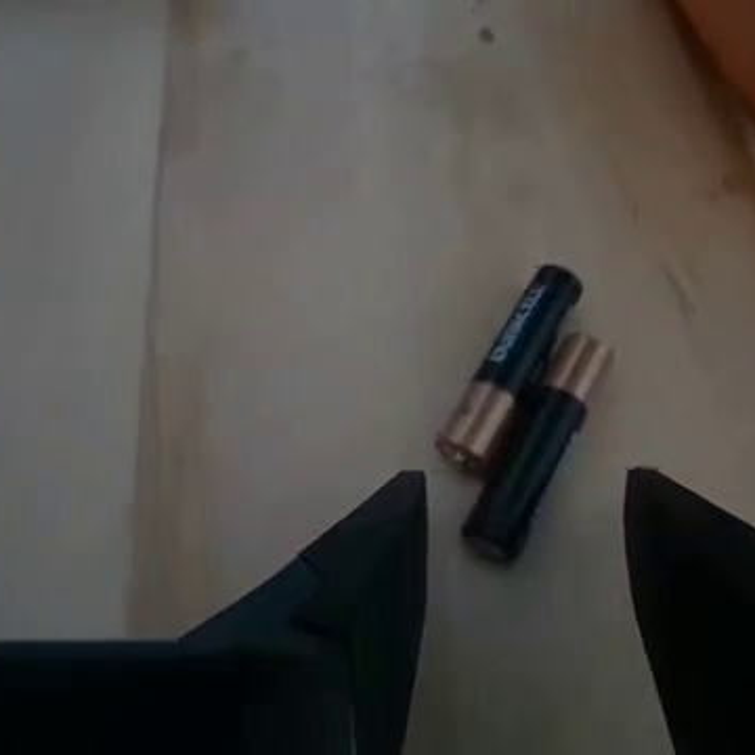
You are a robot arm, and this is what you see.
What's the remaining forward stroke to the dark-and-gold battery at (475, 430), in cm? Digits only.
1.1

